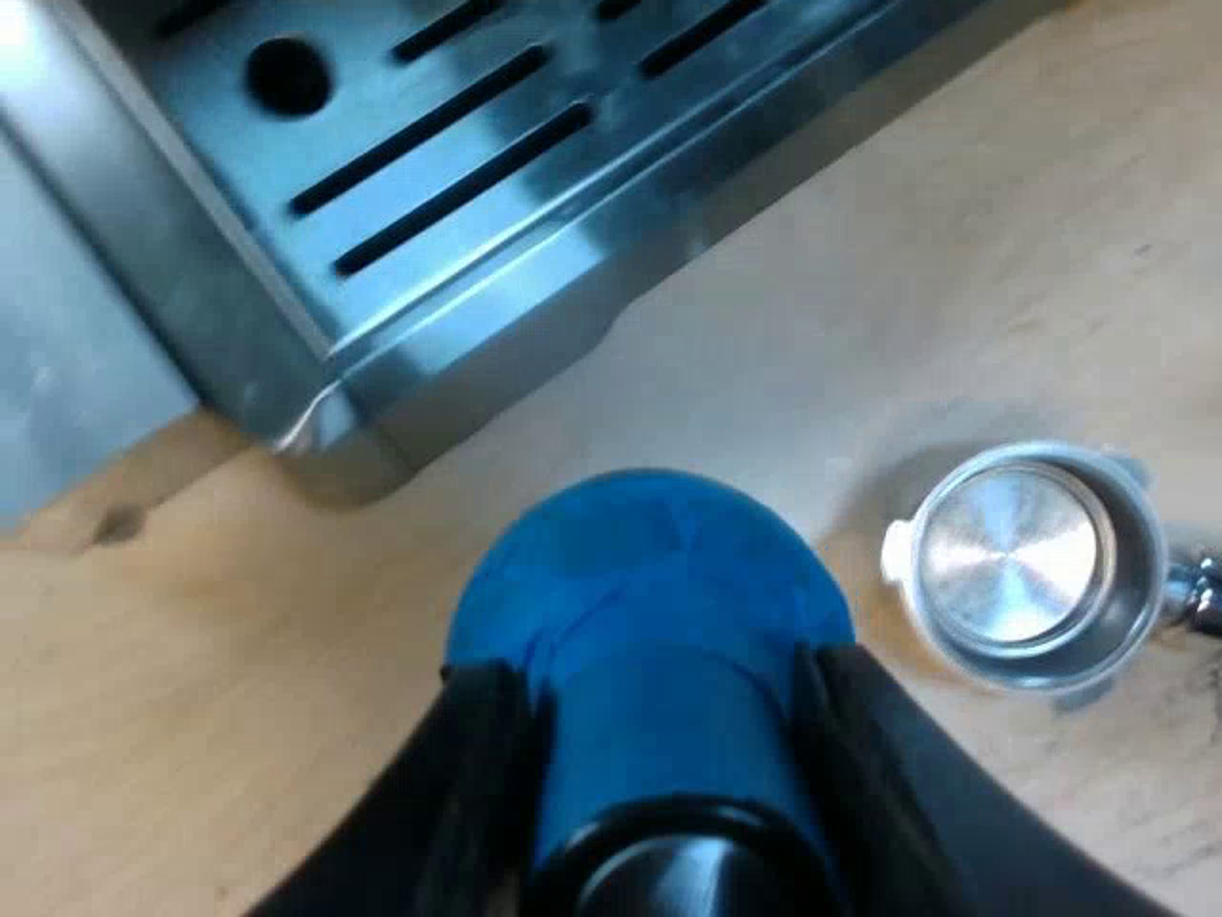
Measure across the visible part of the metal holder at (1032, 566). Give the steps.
Actual size ≈ 5.9 cm
Opposite edges: (955, 666), (1151, 495)
Size in pixels = √((1151 - 955)² + (666 - 495)²) = 260 px
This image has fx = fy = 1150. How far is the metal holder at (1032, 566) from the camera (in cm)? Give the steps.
Distance = focal length · actual size / size in pixels = 1150 · 5.9 / 260 = 26.1 cm
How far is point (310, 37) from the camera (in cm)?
24.8
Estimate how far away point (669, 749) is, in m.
0.09
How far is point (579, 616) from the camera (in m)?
0.12
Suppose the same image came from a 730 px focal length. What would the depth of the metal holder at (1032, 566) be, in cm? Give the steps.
Distance = focal length · actual size / size in pixels = 730 · 5.9 / 260 = 16.6 cm
